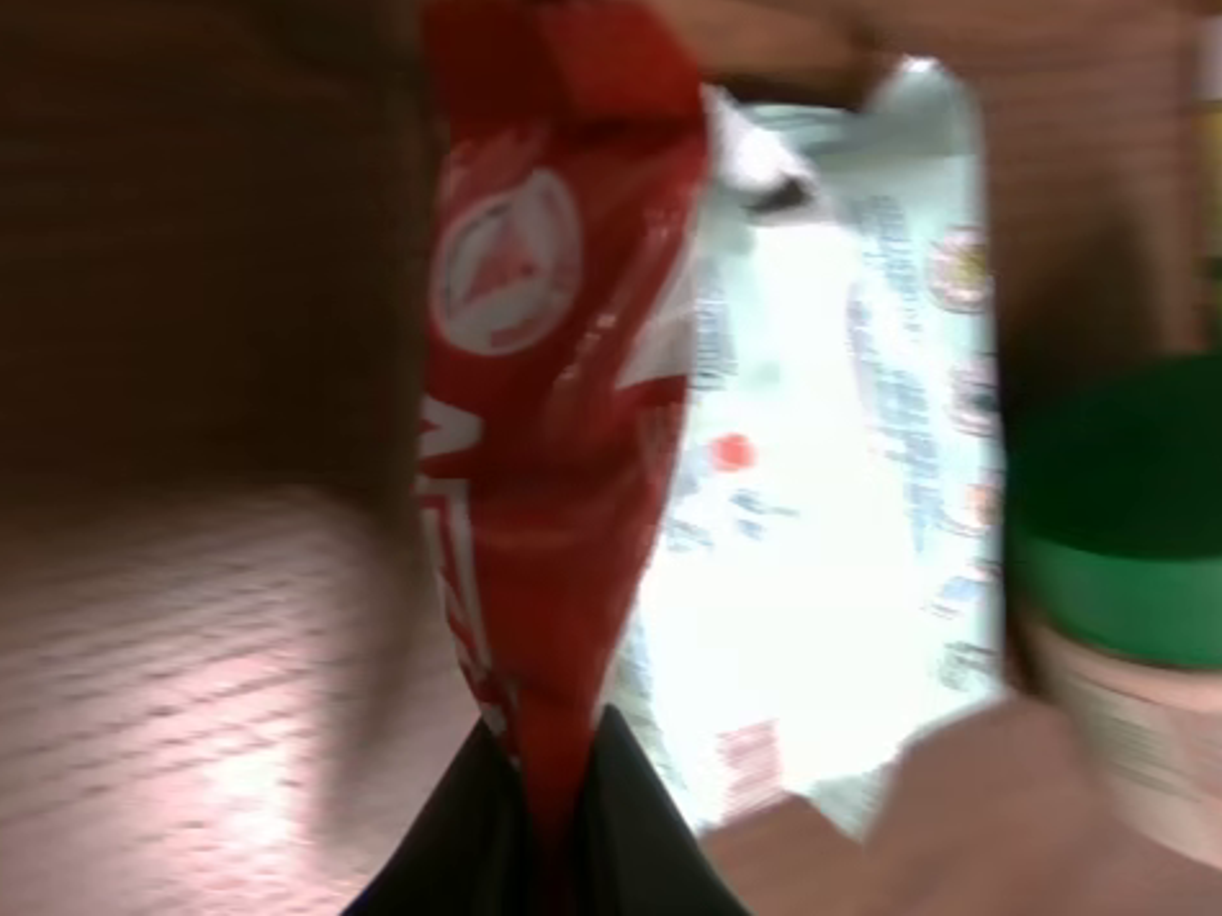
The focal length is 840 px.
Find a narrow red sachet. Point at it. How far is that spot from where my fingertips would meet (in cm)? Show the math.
Where the fingertips would meet: pixel (531, 750), depth ≈ 9.5 cm
Narrow red sachet: pixel (564, 78), depth ≈ 8.5 cm
Ahead = object depth − fingertip depth = 8.5 − 9.5 = -1.0 cm
Right of the fingertips ≈ 0.3 cm
Down from the fingertips ≈ -7.2 cm
Total distance = √(ahead² + right² + down²) = √((-1.0)² + 0.3² + (-7.2)²) = 7.3 cm
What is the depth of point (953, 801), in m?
0.20
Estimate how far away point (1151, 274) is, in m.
0.19
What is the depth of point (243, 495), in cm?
11.8
